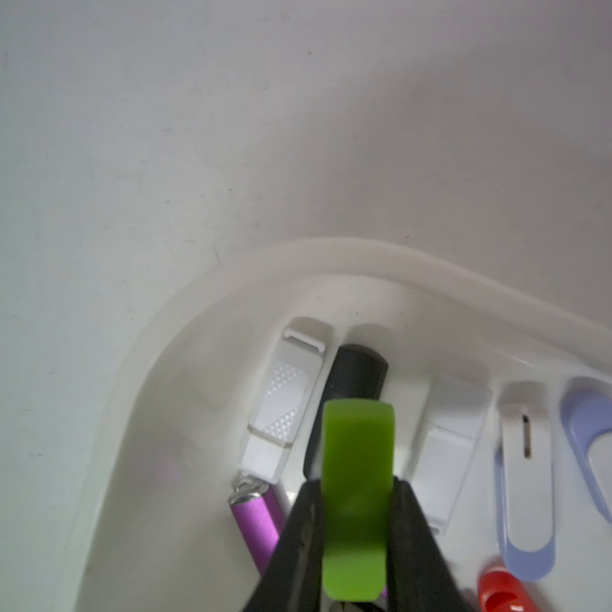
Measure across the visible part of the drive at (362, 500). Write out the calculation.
Real size ≈ 1.7 cm
Endpoints: (323, 500), (391, 500)
Size in pixels = 391 − 323 = 68 px
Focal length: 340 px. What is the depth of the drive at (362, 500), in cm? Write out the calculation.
Distance = focal length × real size ÷ size in pixels = 340 × 1.7 ÷ 68 = 8.5 cm
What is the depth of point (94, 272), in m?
0.131
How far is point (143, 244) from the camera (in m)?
0.128
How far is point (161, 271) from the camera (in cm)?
12.9
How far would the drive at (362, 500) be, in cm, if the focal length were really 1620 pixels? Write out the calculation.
Distance = focal length × real size ÷ size in pixels = 1620 × 1.7 ÷ 68 = 40.5 cm
